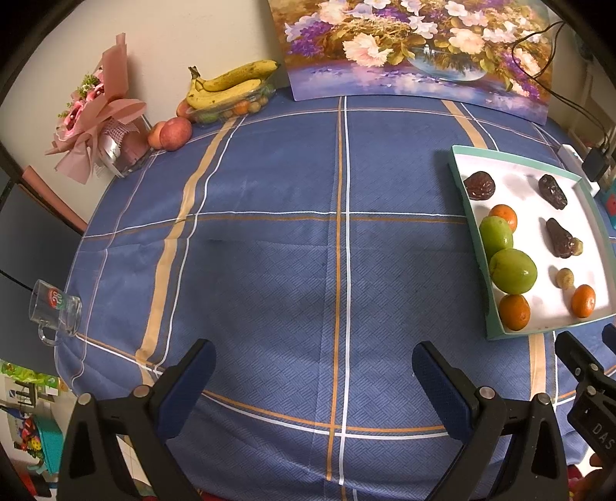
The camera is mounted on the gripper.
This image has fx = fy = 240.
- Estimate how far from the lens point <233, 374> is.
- 0.198 m
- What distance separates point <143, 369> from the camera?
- 0.212 m
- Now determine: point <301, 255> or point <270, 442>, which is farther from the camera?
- Point <301, 255>
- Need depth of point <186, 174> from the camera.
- 0.339 m
